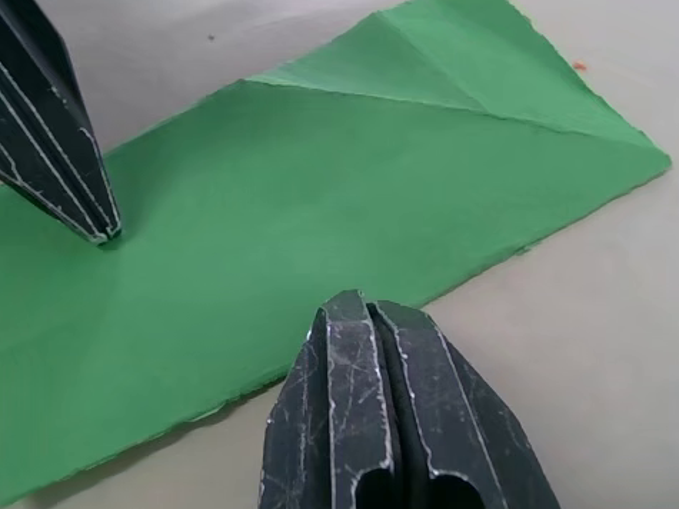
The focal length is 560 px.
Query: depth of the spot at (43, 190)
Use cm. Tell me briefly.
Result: Maybe 10.9 cm.
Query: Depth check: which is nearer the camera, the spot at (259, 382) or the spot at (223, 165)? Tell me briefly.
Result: It's the spot at (259, 382).
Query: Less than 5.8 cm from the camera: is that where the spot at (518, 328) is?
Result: no
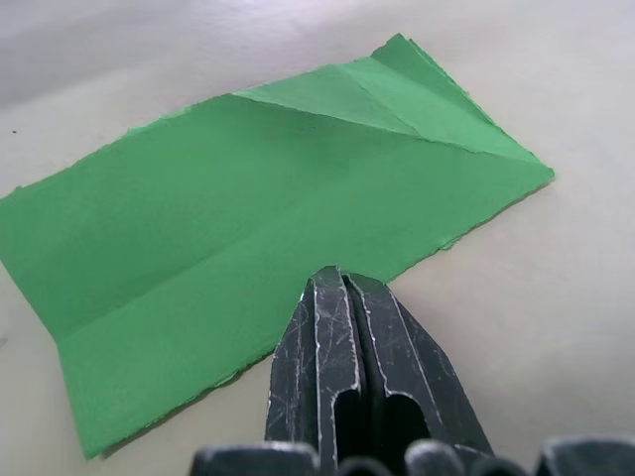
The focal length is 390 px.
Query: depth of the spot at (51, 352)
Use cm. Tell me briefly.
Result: Maybe 10.1 cm.
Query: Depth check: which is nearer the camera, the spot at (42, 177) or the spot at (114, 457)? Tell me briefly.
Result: It's the spot at (114, 457).
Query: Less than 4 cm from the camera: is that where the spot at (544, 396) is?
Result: no
